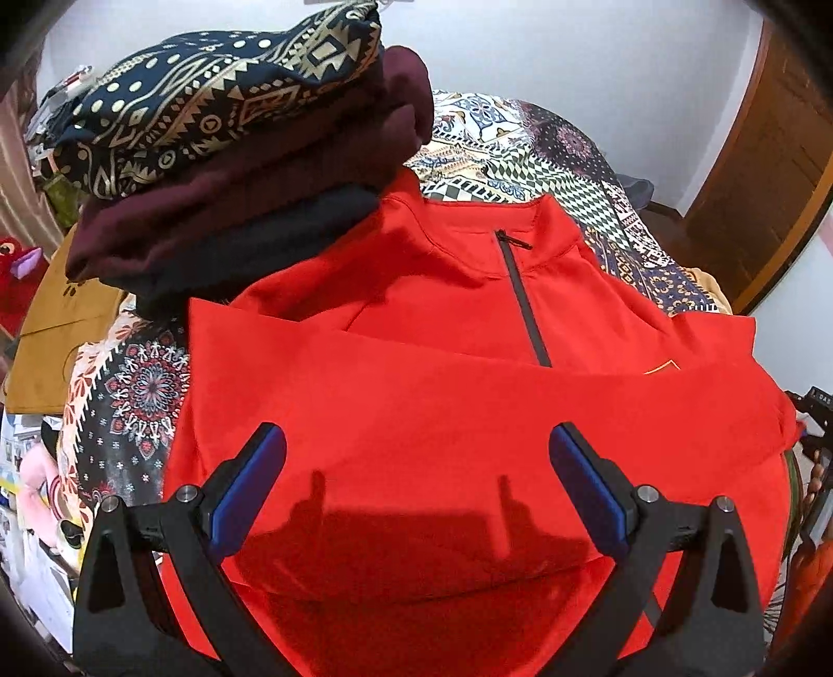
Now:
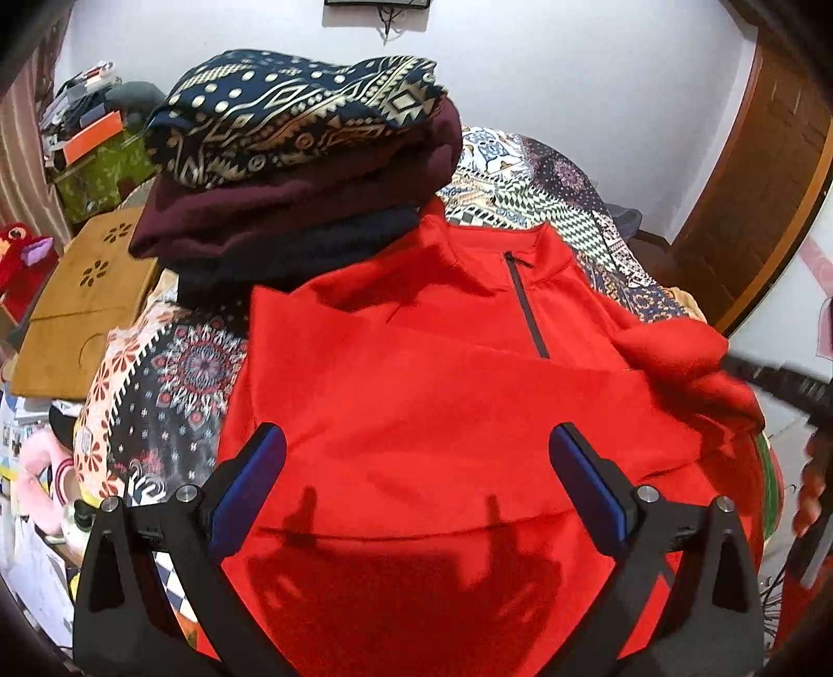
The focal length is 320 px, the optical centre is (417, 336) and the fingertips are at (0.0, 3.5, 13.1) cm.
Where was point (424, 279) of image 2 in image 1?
[393, 271]
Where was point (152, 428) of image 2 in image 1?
[109, 457]
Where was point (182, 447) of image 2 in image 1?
[135, 478]
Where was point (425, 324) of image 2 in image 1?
[395, 328]
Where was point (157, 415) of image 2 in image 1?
[112, 443]
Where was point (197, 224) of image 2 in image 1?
[116, 240]
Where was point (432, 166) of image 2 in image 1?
[390, 133]
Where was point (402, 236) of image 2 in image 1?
[361, 221]
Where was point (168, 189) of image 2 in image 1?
[91, 203]
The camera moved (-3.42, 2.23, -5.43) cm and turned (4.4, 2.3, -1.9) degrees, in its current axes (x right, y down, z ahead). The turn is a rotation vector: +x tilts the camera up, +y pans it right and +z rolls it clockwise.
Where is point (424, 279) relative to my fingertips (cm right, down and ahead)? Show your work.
Match in image 1: (393, 271)
Lens distortion: small
With the camera's turn undone = (393, 271) rotated by (-4.4, -2.3, 1.9) degrees = (382, 295)
Parallax in x = 382 − 424 = -42 px
Pixels from centre = 382 − 417 = -35 px
Depth = (focal length × move right − pixels from centre × move ahead) ÷ parallax = (320 × (-3.42) − (-35) × (-5.43)) ÷ (-42) = (-1094.4 − 190.05) ÷ (-42) = -1284.45 ÷ (-42) = 30.6 cm
Right of the camera = (x − centre x) × depth ÷ focal length = (424 − 417) × 30.6 ÷ 320 = 0.7 cm
Down from the camera = (y − centre y) × depth ÷ focal length = (279 − 336) × 30.6 ÷ 320 = -5.5 cm
Offset = (right, down, depth) − fingertips = (0.7, -5.5, 30.6) − (0.0, 3.5, 13.1) = (0.7, -9.0, 17.5) cm
Would closing now pinch that exact spot? no
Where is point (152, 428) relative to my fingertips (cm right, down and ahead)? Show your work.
Match in image 1: (109, 457)
Lens distortion: too large to triangulate
Depth ≈ 17.8 cm
Right of the camera ≈ -20.6 cm
Down from the camera ≈ 7.1 cm
Offset = (right, down, depth) − fingertips = (-20.6, 7.1, 17.8) − (0.0, 3.5, 13.1) = (-20.6, 3.6, 4.7) cm
Would closing now pinch that exact spot? no
